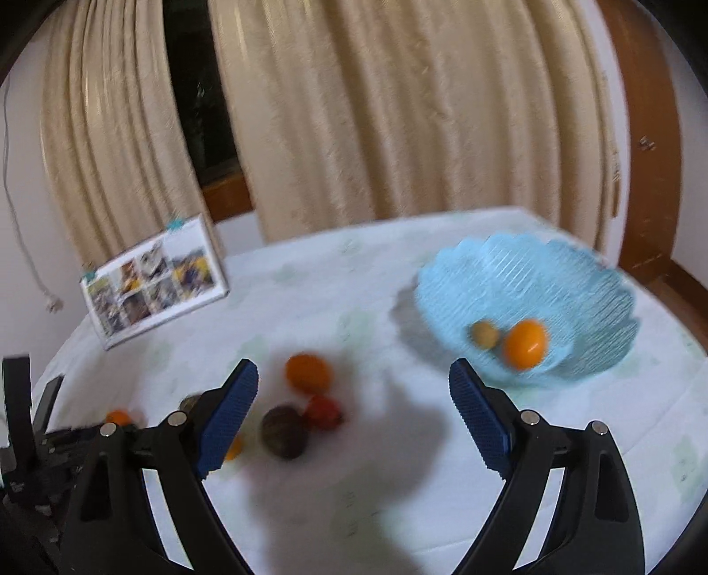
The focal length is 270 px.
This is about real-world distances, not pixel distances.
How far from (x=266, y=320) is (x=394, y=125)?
0.605 meters

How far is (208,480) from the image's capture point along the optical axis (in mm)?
156

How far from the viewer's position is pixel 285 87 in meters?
0.511

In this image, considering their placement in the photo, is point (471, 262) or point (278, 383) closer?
point (278, 383)

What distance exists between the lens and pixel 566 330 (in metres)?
0.205

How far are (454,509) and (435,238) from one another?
0.395 meters

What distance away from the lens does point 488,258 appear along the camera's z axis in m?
0.287

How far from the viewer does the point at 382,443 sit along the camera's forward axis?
0.171 meters

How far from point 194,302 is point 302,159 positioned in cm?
43.1

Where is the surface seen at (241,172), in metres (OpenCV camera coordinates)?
(-0.334, -0.358, 0.726)

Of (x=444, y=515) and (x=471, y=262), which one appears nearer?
(x=444, y=515)

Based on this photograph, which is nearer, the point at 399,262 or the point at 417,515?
the point at 417,515

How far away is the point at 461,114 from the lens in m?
0.601

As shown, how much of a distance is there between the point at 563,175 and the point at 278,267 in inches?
35.07

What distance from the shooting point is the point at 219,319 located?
363mm

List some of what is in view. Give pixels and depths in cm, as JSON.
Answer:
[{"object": "orange fruit", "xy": [525, 344], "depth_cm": 17.7}, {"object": "basket", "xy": [553, 274], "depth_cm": 24.6}, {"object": "dark fruit", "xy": [283, 431], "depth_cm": 16.5}]

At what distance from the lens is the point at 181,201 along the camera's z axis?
0.600 meters

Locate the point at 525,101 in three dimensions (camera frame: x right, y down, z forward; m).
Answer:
(0.502, -0.547, 0.519)
